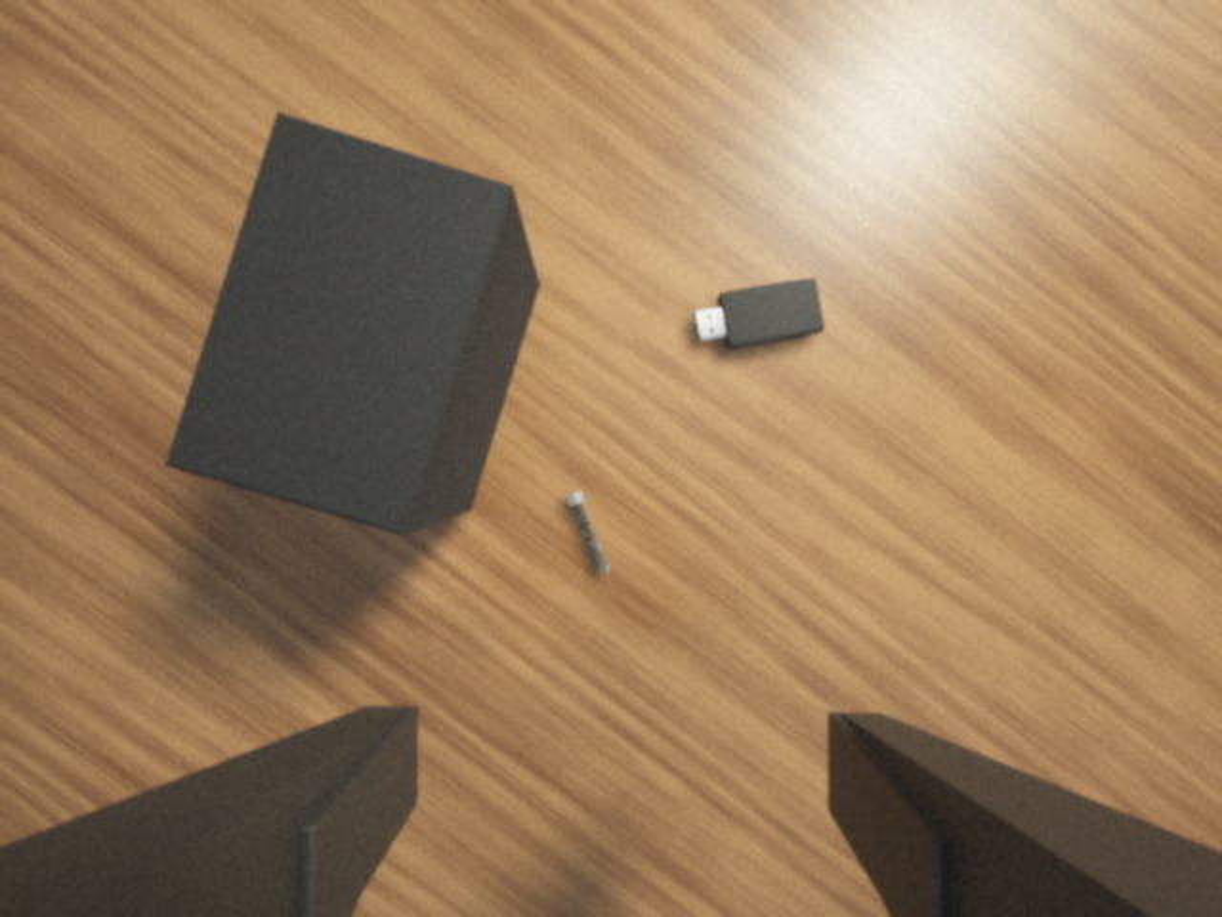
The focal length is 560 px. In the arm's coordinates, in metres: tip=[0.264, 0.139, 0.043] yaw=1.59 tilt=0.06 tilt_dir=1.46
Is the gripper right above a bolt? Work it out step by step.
Bolt: pixel (587, 530)
Spot straight below the gripper: (610, 652)
Gap right in the picture ≈ -0.006 m
Gap up in the picture ≈ 0.032 m
Picture right, in the arm's axes = (cos(yaw), sin(yaw)) = (cos(1.59), sin(1.59)) = (-0.019, 1.000)
Picture up, in the arm's axes = (-sin(yaw), cos(yaw)) = (-1.000, -0.019)
Move = gap right · picture right + gap up · picture up = -0.006 · (-0.019, 1.000) + 0.032 · (-1.000, -0.019) = (-0.032, -0.007) m
Target = tip + move = (0.264, 0.139) + (-0.032, -0.007) = (0.232, 0.132) m
Length of the move = √((-0.032)² + (-0.007)²) = 0.033 m
Lined up (within 0.02 m)? 0.033 ≥ 0.02, so no
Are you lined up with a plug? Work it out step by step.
Plug: pixel (762, 314)
Spot straight below the gripper: (610, 652)
Gap right in the picture ≈ 0.038 m
Gap up in the picture ≈ 0.087 m
Picture right, in the arm's axes = (cos(yaw), sin(yaw)) = (cos(1.59), sin(1.59)) = (-0.019, 1.000)
Picture up, in the arm's axes = (-sin(yaw), cos(yaw)) = (-1.000, -0.019)
Move = gap right · picture right + gap up · picture up = 0.038 · (-0.019, 1.000) + 0.087 · (-1.000, -0.019) = (-0.088, 0.036) m
Target = tip + move = (0.264, 0.139) + (-0.088, 0.036) = (0.176, 0.175) m
Length of the move = √((-0.088)² + 0.036²) = 0.095 m
Lined up (within 0.02 m)? 0.095 ≥ 0.02, so no
